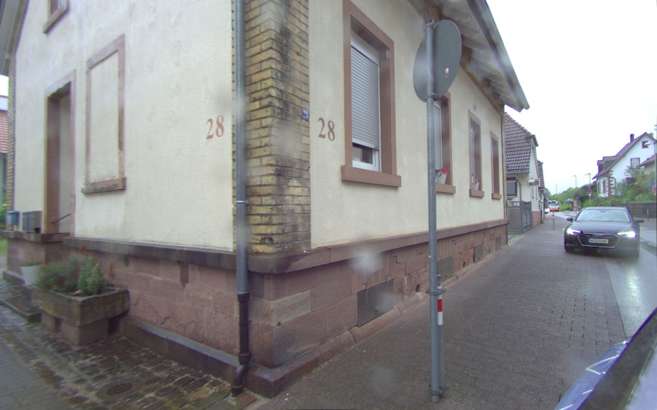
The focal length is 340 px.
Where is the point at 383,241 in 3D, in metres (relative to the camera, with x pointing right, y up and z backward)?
(0.75, -0.48, -4.24)

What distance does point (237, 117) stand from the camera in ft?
9.74

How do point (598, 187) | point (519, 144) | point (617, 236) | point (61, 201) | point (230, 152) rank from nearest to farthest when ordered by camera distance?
1. point (230, 152)
2. point (61, 201)
3. point (617, 236)
4. point (519, 144)
5. point (598, 187)

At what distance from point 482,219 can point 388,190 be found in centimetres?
572

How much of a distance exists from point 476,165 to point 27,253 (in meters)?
10.9

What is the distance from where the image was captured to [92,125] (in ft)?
17.4

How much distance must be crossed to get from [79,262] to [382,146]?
4514mm

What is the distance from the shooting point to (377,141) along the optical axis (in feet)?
15.7

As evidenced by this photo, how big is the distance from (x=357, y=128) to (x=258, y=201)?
194cm

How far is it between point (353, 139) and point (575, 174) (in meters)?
95.3

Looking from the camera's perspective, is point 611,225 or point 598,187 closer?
point 611,225

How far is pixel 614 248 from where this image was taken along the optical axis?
9767mm

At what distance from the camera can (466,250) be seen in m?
7.68

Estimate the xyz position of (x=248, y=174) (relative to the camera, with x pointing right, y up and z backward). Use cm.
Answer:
(-66, 22, -297)

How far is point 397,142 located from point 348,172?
1468 mm

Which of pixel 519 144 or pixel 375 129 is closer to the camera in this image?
pixel 375 129

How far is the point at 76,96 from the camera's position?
5704 mm

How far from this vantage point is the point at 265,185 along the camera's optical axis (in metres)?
2.90

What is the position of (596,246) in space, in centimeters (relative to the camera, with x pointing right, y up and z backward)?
(806, -129, -1004)

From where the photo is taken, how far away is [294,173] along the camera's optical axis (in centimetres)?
304

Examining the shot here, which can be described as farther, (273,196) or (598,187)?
(598,187)

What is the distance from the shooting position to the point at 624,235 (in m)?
9.69

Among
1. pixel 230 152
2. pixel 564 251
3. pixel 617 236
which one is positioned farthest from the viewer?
pixel 564 251
